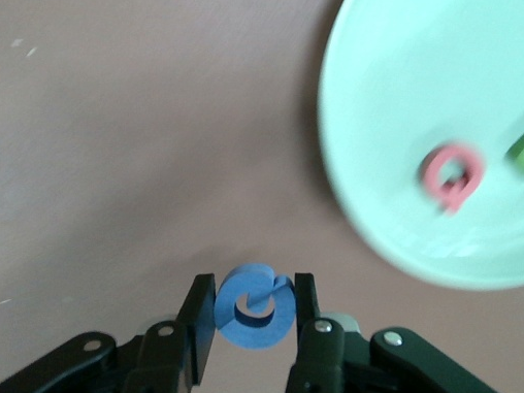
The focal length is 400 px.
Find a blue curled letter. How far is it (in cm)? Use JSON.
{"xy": [249, 332], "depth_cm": 14.8}
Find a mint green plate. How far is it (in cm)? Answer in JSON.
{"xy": [468, 34], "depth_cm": 20.0}
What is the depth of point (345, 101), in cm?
18.9
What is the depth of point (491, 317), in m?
0.245
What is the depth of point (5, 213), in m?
0.194
